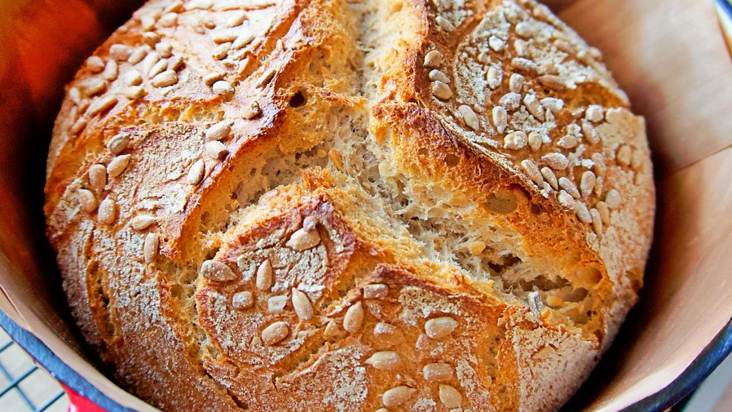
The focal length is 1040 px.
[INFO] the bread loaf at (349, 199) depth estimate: 29.9 centimetres
